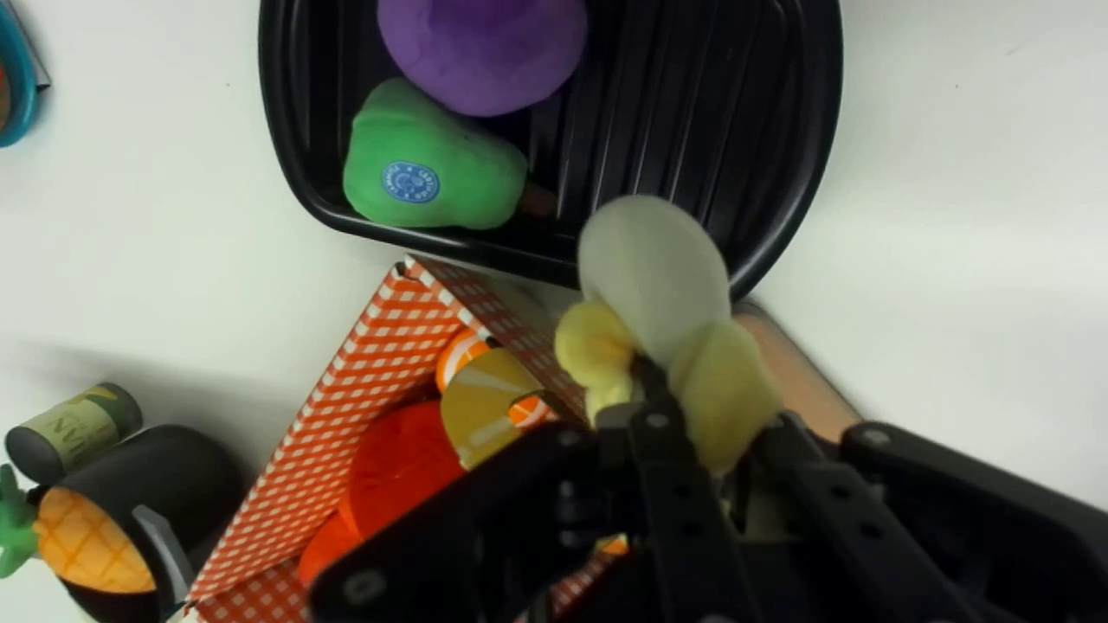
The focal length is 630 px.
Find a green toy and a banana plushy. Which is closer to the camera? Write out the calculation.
Green toy: at (433, 176), depth ≈ 27.1 cm
Banana plushy: at (652, 314), depth ≈ 15.2 cm
Compare the depths: 15.2 < 27.1
Closer to the camera: banana plushy
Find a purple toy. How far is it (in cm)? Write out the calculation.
Location: (486, 53)
Edges: (394, 58), (579, 58)
Apparent size = 579 − 394 = 185 px
True size ≈ 7.7 cm
Distance from the camera = focal length × true size ÷ apparent size = 630 × 7.7 ÷ 185 = 26.2 cm
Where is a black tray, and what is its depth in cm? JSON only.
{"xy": [690, 115], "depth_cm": 28.2}
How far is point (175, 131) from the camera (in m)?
0.358
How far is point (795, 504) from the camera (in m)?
0.098
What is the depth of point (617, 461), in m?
0.122
